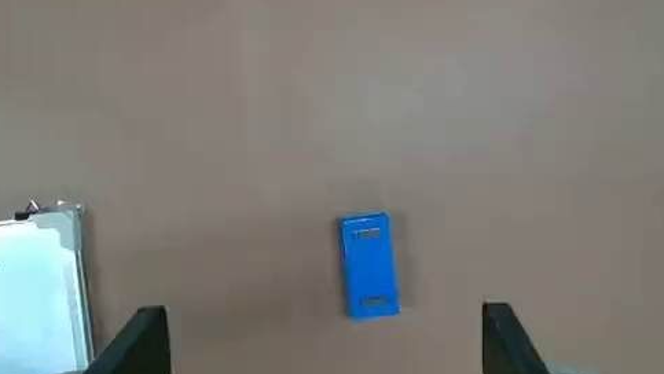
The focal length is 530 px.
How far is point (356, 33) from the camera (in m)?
0.618
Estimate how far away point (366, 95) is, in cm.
61.4
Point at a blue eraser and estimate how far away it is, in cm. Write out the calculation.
Location: (367, 249)
Endpoints: (363, 216), (374, 317)
Size in the image = sqrt((374 - 363)^2 + (317 - 216)^2) = 102 px
Actual size ≈ 11.0 cm
Distance = focal length * actual size / size in the image = 530 * 11.0 / 102 = 57.2 cm
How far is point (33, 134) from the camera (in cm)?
60.7
